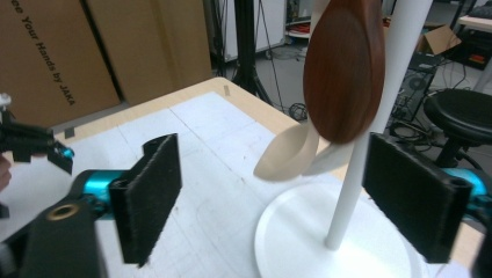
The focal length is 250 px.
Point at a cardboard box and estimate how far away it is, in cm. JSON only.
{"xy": [152, 31], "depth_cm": 174.4}
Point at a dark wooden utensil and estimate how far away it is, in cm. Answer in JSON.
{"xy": [344, 66], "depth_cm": 15.3}
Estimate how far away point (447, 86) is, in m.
1.924
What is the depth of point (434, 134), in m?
1.461
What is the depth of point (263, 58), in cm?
259.4
